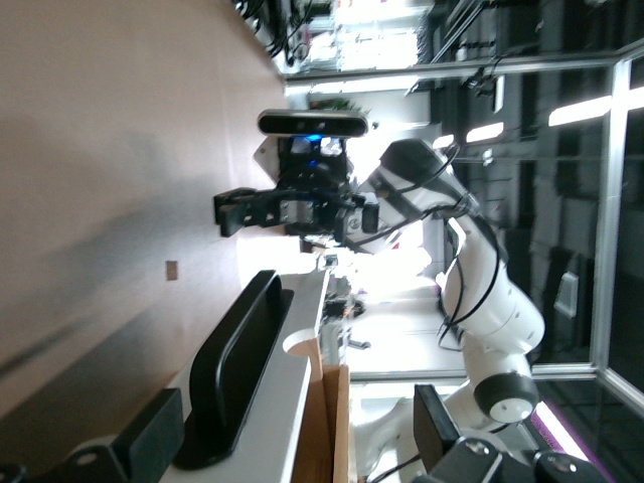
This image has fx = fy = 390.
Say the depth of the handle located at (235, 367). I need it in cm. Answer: approx. 22.1 centimeters
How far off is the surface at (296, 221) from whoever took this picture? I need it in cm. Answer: approx. 39.3 centimeters
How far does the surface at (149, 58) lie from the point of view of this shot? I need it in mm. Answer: approx. 441 millimeters
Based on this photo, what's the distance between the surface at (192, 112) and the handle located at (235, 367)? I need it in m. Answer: approx. 0.449 meters
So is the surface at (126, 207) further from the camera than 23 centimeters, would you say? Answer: yes
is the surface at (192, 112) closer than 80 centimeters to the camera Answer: yes
